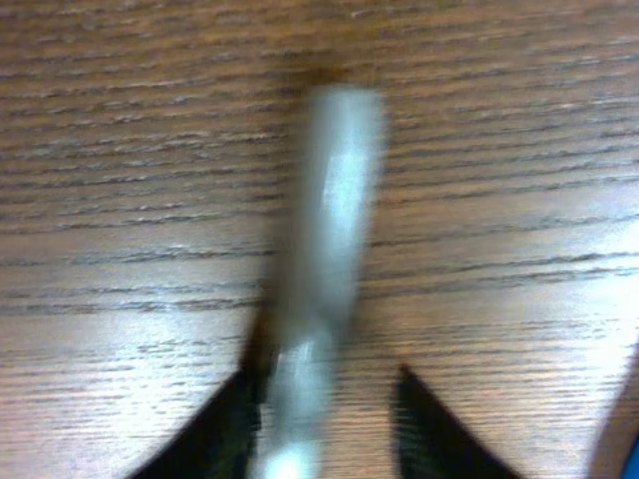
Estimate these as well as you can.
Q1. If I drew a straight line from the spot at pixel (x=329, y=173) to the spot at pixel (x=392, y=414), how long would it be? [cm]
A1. 6.0 cm.

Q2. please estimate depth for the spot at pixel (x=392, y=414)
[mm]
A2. 101 mm.

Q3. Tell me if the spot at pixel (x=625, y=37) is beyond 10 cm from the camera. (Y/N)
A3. N.

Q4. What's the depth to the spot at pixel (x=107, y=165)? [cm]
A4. 7.9 cm.

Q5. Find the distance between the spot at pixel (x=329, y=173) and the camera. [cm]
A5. 7.6 cm.

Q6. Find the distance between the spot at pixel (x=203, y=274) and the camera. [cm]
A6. 8.7 cm.

